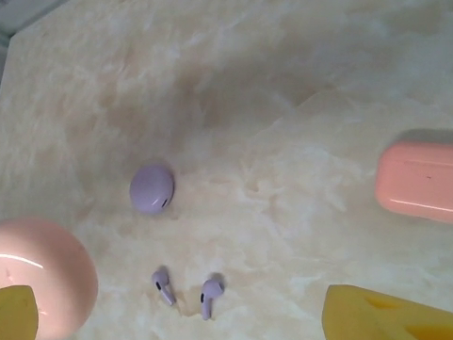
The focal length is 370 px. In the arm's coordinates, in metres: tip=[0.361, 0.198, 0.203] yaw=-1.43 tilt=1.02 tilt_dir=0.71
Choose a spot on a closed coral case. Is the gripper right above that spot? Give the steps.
Closed coral case: pixel (430, 181)
Spot straight below the gripper: (381, 297)
Offset right in the image ≈ 0.042 m
Offset up in the image ≈ 0.063 m
Image right, in the arm's axes = (cos(yaw), sin(yaw)) = (cos(-1.43), sin(-1.43)) = (0.140, -0.990)
Image up, in the arm's axes = (-sin(yaw), cos(yaw)) = (0.990, 0.140)
Move = offset right × image right + offset up × image up = 0.042 × (0.140, -0.990) + 0.063 × (0.990, 0.140) = (0.068, -0.033) m
Target = tip + move = (0.361, 0.198) + (0.068, -0.033) = (0.429, 0.165) m
Distance to move = √(0.068² + (-0.033)²) = 0.076 m
Lined up (within 0.02 m)? 0.076 ≥ 0.02, so no
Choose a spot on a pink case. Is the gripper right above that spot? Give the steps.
Pink case: pixel (32, 278)
Spot straight below the gripper: (381, 297)
Offset right in the image ≈ -0.054 m
Offset up in the image ≈ 0.008 m
Image right, in the arm's axes = (cos(yaw), sin(yaw)) = (cos(-1.43), sin(-1.43)) = (0.140, -0.990)
Image up, in the arm's axes = (-sin(yaw), cos(yaw)) = (0.990, 0.140)
Move = offset right × image right + offset up × image up = -0.054 × (0.140, -0.990) + 0.008 × (0.990, 0.140) = (0.000, 0.055) m
Target = tip + move = (0.361, 0.198) + (0.000, 0.055) = (0.361, 0.253) m
Distance to move = √(0.000² + 0.055²) = 0.055 m
Lined up (within 0.02 m)? 0.055 ≥ 0.02, so no
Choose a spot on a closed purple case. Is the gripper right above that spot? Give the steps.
Closed purple case: pixel (153, 188)
Spot straight below the gripper: (381, 297)
Offset right in the image ≈ -0.177 m
Offset up in the image ≈ 0.100 m
Image right, in the arm's axes = (cos(yaw), sin(yaw)) = (cos(-1.43), sin(-1.43)) = (0.140, -0.990)
Image up, in the arm's axes = (-sin(yaw), cos(yaw)) = (0.990, 0.140)
Move = offset right × image right + offset up × image up = -0.177 × (0.140, -0.990) + 0.100 × (0.990, 0.140) = (0.074, 0.189) m
Target = tip + move = (0.361, 0.198) + (0.074, 0.189) = (0.435, 0.387) m
Distance to move = √(0.074² + 0.189²) = 0.203 m
Lined up (within 0.02 m)? 0.203 ≥ 0.02, so no
